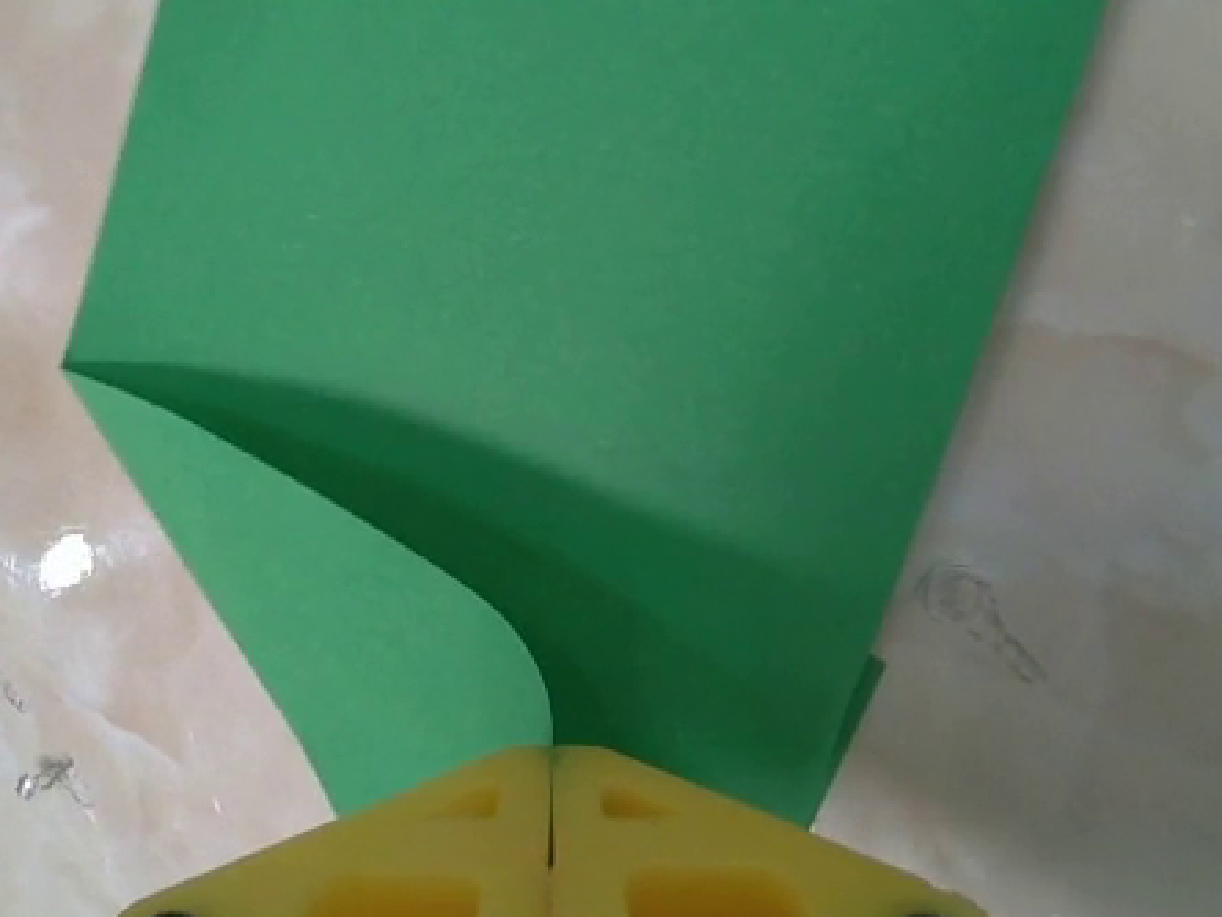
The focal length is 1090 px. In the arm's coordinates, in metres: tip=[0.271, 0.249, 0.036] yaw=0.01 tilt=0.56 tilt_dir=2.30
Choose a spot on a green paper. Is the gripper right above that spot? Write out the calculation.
Green paper: pixel (615, 70)
Where the gripper would land: (636, 720)
Offset right in the picture ≈ -0.002 m
Offset up in the picture ≈ 0.067 m
Picture right, in the arm's axes = (cos(yaw), sin(yaw)) = (cos(0.01), sin(0.01)) = (1.000, 0.010)
Picture up, in the arm's axes = (-sin(yaw), cos(yaw)) = (-0.010, 1.000)
Move = offset right · picture right + offset up · picture up = -0.002 · (1.000, 0.010) + 0.067 · (-0.010, 1.000) = (-0.003, 0.067) m
New position = tip + move = (0.271, 0.249) + (-0.003, 0.067) = (0.268, 0.316) m
Length of the move = √((-0.003)² + 0.067²) = 0.067 m
Lined up (within 0.02 m)? 0.067 ≥ 0.02, so no
